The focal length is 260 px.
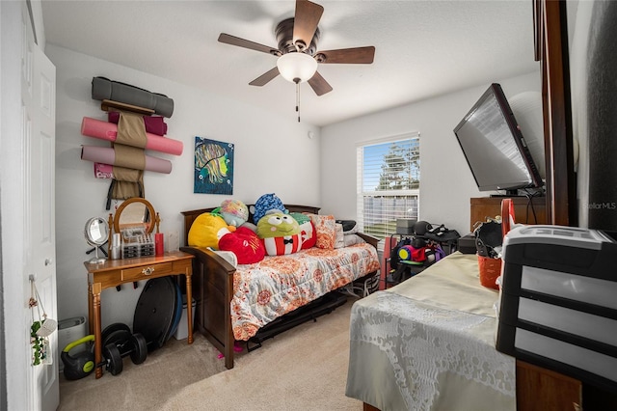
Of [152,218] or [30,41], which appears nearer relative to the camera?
[30,41]

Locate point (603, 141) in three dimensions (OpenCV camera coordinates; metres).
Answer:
(0.70, -0.15, 0.62)

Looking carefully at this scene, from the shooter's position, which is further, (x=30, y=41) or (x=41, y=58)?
(x=41, y=58)

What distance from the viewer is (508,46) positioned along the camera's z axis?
2078 mm

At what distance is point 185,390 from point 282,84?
2.79 meters

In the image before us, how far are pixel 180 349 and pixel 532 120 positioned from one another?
2.86 meters

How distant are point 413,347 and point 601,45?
0.89 m

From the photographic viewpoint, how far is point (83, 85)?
7.23 ft

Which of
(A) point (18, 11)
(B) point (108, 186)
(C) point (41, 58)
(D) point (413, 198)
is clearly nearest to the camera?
(A) point (18, 11)

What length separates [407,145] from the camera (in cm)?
346

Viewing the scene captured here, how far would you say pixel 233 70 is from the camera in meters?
2.47

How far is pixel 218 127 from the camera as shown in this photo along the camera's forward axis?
3047mm

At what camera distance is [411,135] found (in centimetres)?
335

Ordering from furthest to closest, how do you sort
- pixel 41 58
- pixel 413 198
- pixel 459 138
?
pixel 413 198
pixel 459 138
pixel 41 58

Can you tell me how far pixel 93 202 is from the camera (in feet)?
7.36

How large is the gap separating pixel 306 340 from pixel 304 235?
3.79 ft

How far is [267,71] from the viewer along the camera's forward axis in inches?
88.8

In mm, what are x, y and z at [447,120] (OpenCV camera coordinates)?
(1637, -1002, 3035)

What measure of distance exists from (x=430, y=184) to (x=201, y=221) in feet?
8.84

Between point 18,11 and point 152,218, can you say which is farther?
point 152,218

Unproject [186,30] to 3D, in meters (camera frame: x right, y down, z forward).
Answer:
(-0.89, -1.28, 1.89)

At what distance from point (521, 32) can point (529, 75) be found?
2.82 feet

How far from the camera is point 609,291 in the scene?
0.43m
